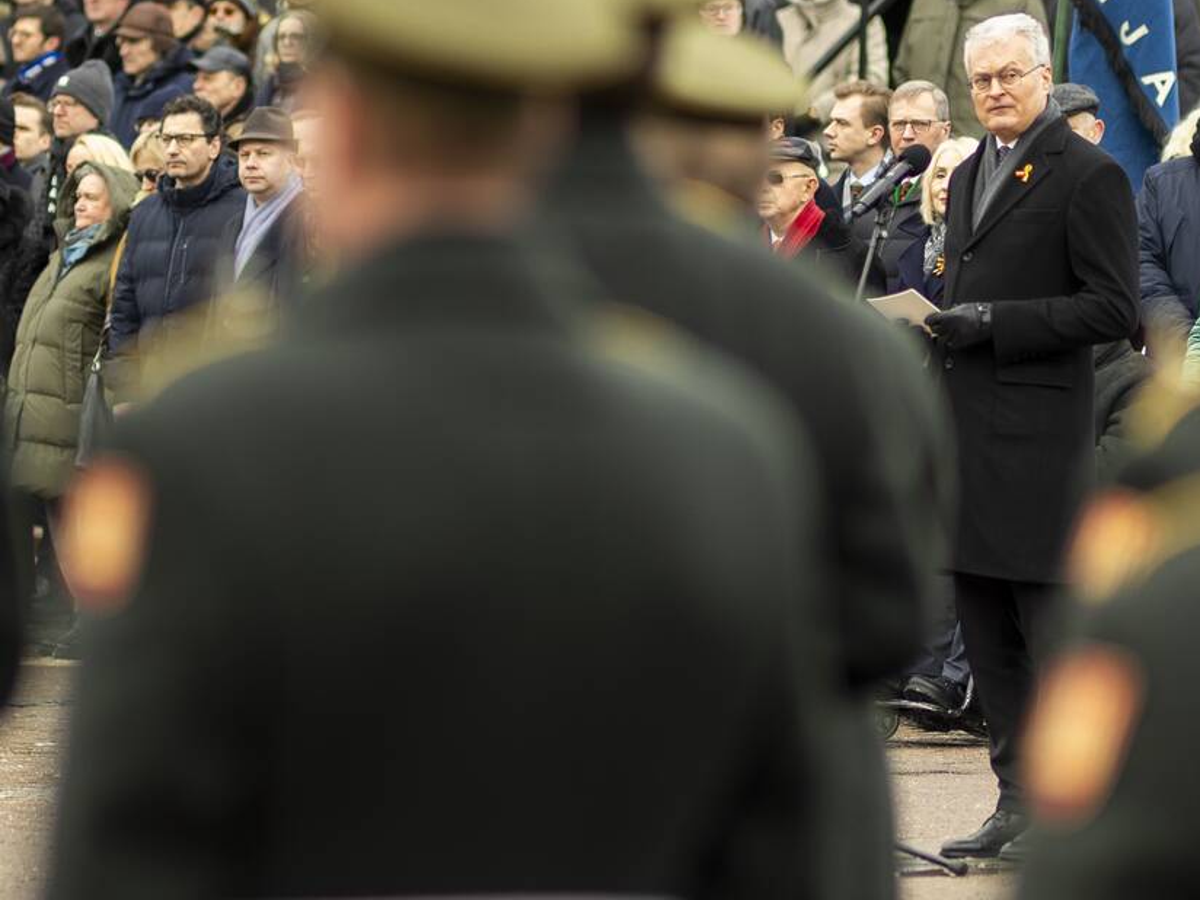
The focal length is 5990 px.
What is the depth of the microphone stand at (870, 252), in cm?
1832.8
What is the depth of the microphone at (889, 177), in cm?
1889.8
